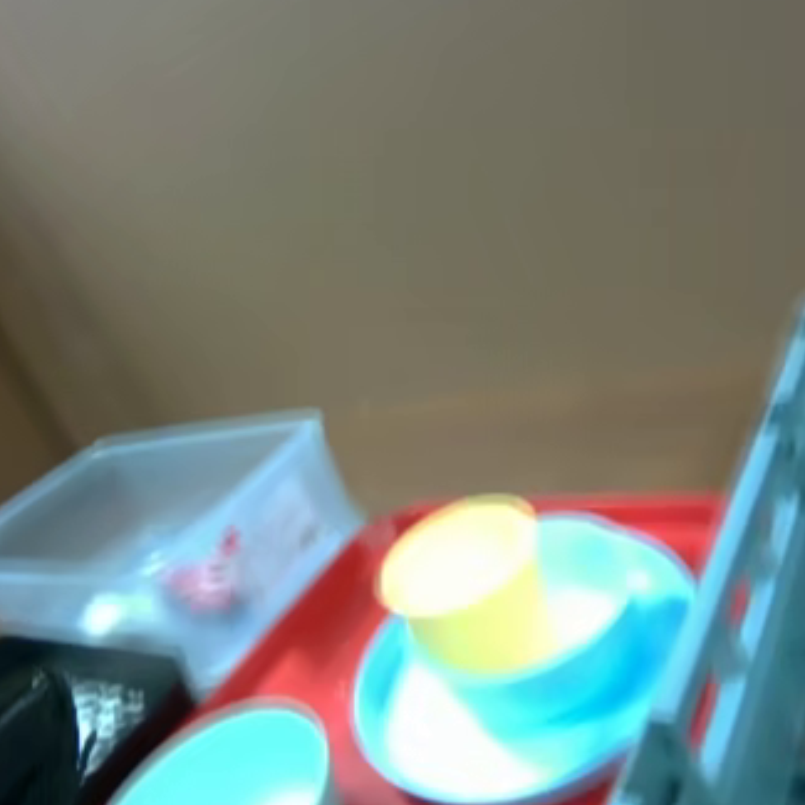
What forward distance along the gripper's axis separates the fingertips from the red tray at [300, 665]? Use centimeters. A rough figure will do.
32
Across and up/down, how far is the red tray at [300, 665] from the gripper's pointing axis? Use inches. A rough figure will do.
4 left, 11 down
